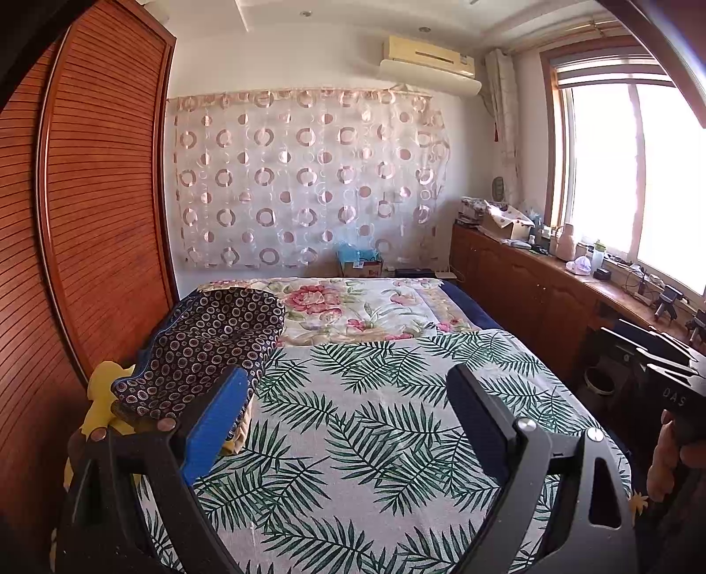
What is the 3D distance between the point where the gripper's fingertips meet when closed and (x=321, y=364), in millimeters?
316

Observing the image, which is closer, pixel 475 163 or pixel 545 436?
pixel 545 436

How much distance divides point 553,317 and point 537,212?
90.3 cm

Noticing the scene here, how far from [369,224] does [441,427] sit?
192.1 cm

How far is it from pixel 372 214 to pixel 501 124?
1367 mm

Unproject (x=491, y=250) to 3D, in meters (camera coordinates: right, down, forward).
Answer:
(1.026, -0.332, 1.719)

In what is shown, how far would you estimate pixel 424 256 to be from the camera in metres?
2.232

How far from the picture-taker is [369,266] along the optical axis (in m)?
1.967

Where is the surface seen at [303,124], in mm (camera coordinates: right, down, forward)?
(-310, -1264, 1701)

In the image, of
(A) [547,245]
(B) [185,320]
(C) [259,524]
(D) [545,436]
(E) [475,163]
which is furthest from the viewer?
(E) [475,163]

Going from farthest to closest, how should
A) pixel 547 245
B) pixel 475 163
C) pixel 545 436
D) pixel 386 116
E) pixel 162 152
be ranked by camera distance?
1. pixel 475 163
2. pixel 386 116
3. pixel 547 245
4. pixel 162 152
5. pixel 545 436

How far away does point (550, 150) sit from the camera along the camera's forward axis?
133.7 centimetres

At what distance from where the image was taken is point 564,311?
1.112 m

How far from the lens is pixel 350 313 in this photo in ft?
3.884

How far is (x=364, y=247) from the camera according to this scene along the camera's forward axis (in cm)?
214.9

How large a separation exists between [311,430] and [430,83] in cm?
236.7

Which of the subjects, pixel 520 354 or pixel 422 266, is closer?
pixel 520 354

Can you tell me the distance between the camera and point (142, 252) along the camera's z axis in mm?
871

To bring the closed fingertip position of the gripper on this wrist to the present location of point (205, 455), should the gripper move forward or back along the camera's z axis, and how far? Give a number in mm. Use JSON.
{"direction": "back", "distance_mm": 60}

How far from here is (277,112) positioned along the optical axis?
162.8 centimetres

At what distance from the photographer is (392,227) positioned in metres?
2.111

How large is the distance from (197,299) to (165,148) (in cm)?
197.4

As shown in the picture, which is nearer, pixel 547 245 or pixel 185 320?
pixel 185 320

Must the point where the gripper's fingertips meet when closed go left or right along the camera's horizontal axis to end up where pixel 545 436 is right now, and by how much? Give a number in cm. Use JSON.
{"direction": "right", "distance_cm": 6.4}

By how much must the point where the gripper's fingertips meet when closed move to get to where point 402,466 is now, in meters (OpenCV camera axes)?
(0.065, 0.158, 0.135)

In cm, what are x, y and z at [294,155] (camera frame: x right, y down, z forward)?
(-37.8, -103.7, 178.9)

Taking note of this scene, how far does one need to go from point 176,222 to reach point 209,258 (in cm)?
41.3
